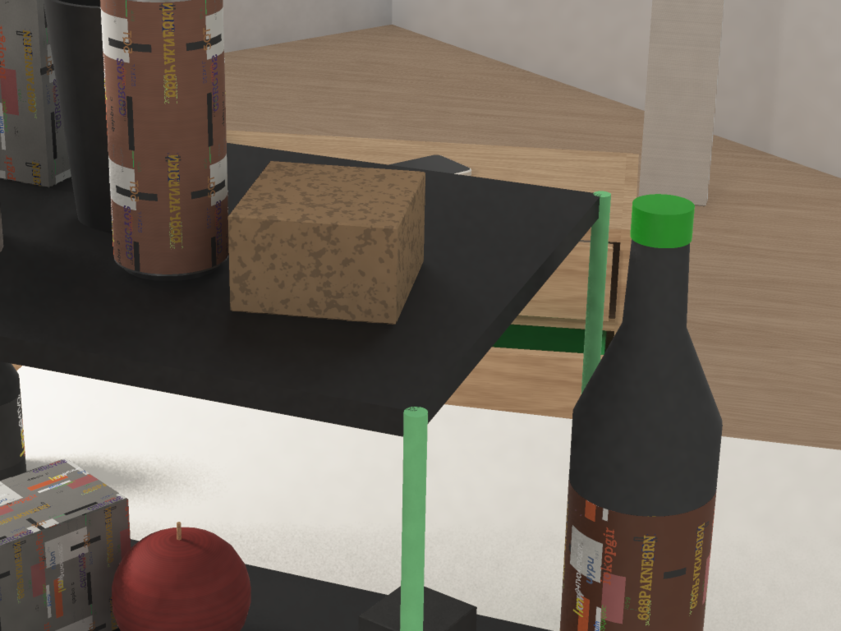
* **far object the bottle at (644, 451) vs the box at (327, 242):** The bottle.
* **far object the point at (145, 138) vs the point at (41, 623):** The point at (41, 623).
* **far object the point at (154, 225) vs the point at (834, 113):** The point at (834, 113).
* **far object the point at (6, 357) vs the point at (308, 591):** The point at (308, 591).
* **the point at (652, 254) camera depth:** 86.6 cm.
